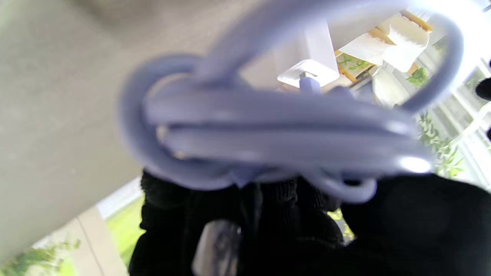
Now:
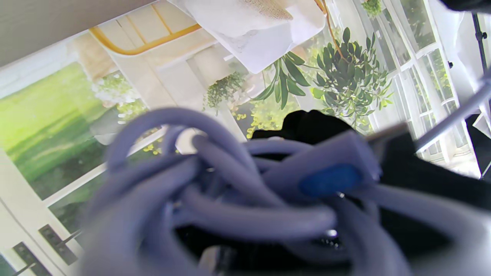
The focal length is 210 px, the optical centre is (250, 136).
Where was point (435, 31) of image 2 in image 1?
out of view
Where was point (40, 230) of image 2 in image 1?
out of view
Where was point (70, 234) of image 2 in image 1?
out of view
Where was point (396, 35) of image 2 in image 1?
[454, 100]
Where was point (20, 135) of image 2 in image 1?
[129, 240]
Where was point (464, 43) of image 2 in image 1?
out of view
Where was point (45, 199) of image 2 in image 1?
out of view
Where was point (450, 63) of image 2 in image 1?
out of view
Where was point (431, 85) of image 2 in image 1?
out of view
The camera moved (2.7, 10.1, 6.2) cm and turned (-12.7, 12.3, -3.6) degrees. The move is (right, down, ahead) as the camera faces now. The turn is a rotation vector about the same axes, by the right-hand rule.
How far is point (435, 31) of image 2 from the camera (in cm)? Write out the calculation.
In image 1: out of view, so can't triangulate
Depth ≈ 80.9 cm
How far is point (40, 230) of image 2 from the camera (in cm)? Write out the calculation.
In image 1: out of view, so can't triangulate
Depth ≈ 32.3 cm
